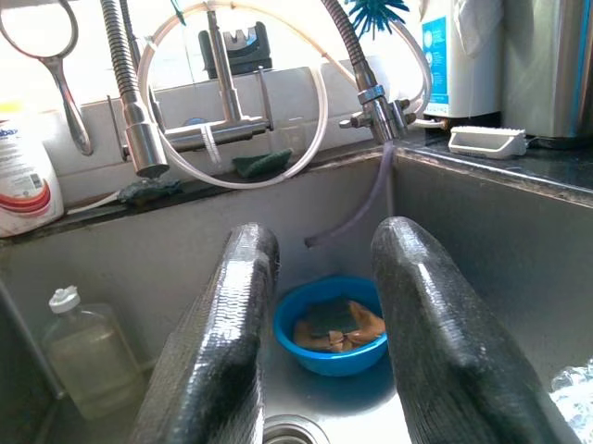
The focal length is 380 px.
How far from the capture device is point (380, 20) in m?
0.341

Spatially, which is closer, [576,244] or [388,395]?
[576,244]

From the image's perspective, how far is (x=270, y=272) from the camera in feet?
0.250

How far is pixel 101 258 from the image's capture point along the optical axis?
17.29 inches

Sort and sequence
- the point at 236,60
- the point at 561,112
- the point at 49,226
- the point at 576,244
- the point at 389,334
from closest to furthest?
1. the point at 389,334
2. the point at 576,244
3. the point at 561,112
4. the point at 49,226
5. the point at 236,60

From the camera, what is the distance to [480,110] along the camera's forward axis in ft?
1.417

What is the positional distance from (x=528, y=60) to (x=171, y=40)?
1.322ft

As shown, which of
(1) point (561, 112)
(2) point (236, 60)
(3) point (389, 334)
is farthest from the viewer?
(2) point (236, 60)

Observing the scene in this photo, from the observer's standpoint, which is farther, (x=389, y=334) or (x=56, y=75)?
(x=56, y=75)

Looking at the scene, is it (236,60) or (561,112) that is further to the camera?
(236,60)

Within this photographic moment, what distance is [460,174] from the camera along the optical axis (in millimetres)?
370

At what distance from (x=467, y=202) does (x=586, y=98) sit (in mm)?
139

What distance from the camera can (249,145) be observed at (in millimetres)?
491

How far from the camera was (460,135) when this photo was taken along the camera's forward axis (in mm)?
401

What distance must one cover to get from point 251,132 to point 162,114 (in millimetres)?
121

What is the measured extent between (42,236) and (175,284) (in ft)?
0.519

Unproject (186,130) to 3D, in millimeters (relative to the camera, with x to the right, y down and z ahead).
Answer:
(-135, -108, 443)

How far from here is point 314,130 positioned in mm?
507

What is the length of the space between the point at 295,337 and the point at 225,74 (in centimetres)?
33.5

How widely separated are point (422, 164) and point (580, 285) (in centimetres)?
20.6

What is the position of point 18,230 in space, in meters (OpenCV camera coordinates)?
(-0.313, 0.011, 0.411)

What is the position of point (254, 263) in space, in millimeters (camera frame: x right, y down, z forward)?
(-9, 8, 73)

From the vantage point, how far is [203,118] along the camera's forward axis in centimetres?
48.9
